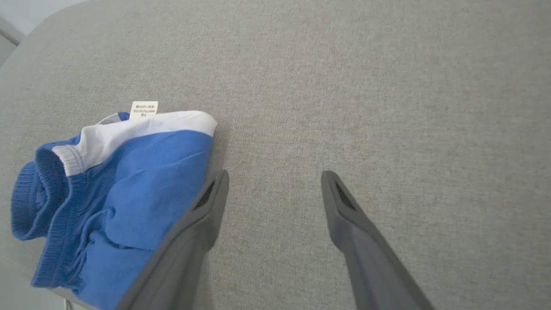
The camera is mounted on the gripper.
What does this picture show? A blue and white piece of fabric, apparently clothing, lies on a plain grey-beige surface near two dark gripper fingers.
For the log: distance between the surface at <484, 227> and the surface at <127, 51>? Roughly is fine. roughly 42 centimetres
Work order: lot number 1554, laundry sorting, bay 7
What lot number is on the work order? The lot number is 1554.
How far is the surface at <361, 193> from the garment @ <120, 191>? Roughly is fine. roughly 18 centimetres
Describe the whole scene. Two dark gripper fingers reach in from the bottom of the view over a plain grey-beige surface. On the left is a crumpled blue cloth item with a white band and a small pale label sticking up. The rest of the surface is empty.
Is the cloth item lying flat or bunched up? It is loosely folded and bunched up rather than spread out flat.
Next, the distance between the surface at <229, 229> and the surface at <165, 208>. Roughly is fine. roughly 5 centimetres
